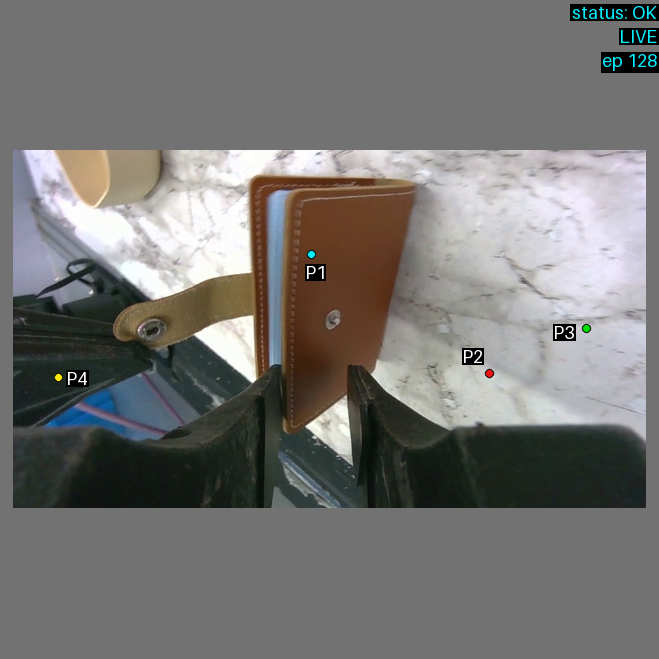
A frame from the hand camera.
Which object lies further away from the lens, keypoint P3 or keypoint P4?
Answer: Keypoint P3.
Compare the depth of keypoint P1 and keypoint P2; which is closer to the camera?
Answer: Keypoint P1.
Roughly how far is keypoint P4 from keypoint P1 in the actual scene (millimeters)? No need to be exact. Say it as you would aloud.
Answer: Ninety-six millimetres.
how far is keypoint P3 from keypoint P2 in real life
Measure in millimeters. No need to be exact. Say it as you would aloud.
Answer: Forty-six millimetres.
